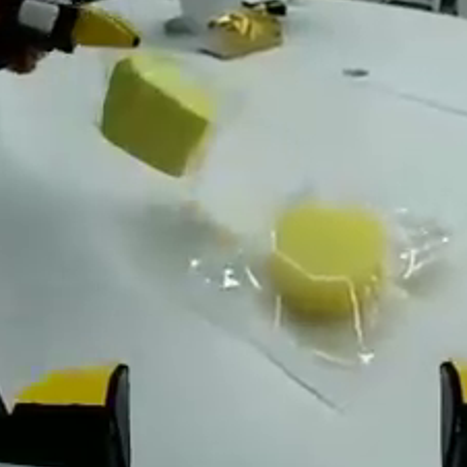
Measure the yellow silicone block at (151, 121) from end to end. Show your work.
Physical size ≈ 6.9 cm
Edge pixels: (135, 155), (177, 70)
Size in the image = sqrt((177 - 135)^2 + (155 - 70)^2) = 95 px
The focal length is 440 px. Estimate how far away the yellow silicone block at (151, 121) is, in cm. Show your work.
Depth = focal length * physical size / size in the image = 440 * 6.9 / 95 = 32.0 cm
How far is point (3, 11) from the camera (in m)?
0.289
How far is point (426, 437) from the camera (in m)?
0.193
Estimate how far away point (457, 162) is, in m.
0.425
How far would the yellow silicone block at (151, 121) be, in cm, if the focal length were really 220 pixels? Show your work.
Depth = focal length * physical size / size in the image = 220 * 6.9 / 95 = 16.0 cm
